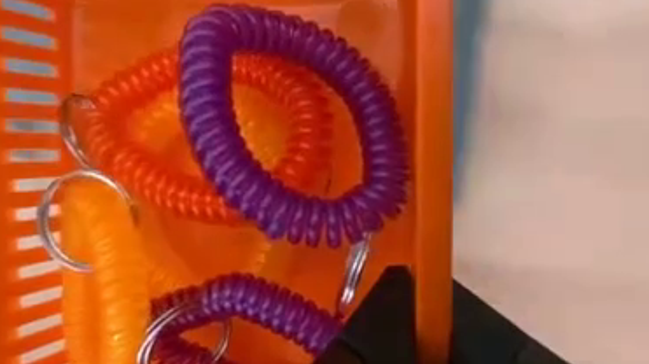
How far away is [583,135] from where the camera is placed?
0.32 metres

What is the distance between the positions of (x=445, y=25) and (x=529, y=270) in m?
0.27

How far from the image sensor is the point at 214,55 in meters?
0.14

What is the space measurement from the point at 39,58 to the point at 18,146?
0.101 feet

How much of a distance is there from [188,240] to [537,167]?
0.22 m

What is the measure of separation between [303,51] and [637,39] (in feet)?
0.88

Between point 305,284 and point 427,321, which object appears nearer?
point 427,321

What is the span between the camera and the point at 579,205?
0.32 m

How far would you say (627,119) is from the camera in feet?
1.05

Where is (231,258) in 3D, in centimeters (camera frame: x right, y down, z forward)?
(-2.9, 2.4, 18.4)

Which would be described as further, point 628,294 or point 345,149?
point 628,294

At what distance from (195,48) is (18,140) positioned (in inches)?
3.31

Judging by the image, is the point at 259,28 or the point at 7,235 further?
the point at 7,235

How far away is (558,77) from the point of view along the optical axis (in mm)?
335

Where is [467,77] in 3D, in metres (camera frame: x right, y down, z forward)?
(0.090, -0.065, 0.350)

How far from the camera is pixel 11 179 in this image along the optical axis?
0.18m

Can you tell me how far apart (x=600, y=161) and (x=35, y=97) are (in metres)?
0.28

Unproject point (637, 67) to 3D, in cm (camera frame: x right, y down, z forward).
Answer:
(18.5, -6.8, 32.3)

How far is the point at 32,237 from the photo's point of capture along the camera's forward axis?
190 mm

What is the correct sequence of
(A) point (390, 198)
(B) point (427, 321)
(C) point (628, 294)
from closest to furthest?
(B) point (427, 321) → (A) point (390, 198) → (C) point (628, 294)

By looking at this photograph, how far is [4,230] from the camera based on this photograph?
0.18 m

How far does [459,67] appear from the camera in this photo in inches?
13.88

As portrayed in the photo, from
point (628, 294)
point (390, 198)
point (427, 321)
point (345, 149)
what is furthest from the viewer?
point (628, 294)
